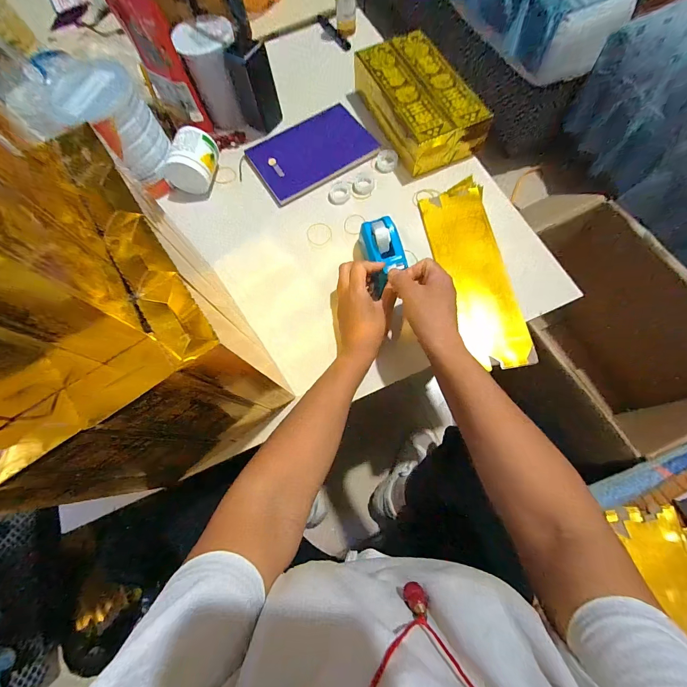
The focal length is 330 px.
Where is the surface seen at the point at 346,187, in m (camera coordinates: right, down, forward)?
(0.005, -0.274, 0.582)

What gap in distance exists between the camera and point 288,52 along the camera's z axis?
69.7 centimetres

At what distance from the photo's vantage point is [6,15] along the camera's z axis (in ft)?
2.143

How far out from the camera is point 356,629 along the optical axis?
0.196m

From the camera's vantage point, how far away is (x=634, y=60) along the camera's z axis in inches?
32.63

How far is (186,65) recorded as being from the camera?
54.2 cm

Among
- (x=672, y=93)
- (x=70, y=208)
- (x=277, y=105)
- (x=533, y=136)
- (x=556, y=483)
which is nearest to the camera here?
(x=70, y=208)

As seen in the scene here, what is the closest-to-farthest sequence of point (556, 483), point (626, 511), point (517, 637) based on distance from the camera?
1. point (517, 637)
2. point (556, 483)
3. point (626, 511)

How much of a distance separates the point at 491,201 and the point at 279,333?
1.365ft

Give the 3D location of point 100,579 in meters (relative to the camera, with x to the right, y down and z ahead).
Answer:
(-0.586, 0.569, 0.796)

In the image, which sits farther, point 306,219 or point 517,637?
point 306,219

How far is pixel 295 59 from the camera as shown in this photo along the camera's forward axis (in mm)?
691

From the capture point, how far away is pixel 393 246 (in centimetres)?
48.8

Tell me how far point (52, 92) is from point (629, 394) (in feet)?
4.634

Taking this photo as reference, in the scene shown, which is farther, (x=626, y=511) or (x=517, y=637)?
(x=626, y=511)

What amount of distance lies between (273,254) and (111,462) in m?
0.385

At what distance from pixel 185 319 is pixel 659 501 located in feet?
2.543

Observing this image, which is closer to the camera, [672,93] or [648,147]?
[672,93]

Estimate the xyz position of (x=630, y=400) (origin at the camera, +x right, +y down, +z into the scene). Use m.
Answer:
(0.798, 0.158, 0.920)

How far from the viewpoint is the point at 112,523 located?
2.743 ft

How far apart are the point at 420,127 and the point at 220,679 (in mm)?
658

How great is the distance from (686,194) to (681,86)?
0.793ft

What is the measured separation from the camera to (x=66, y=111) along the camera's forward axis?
46.6 centimetres
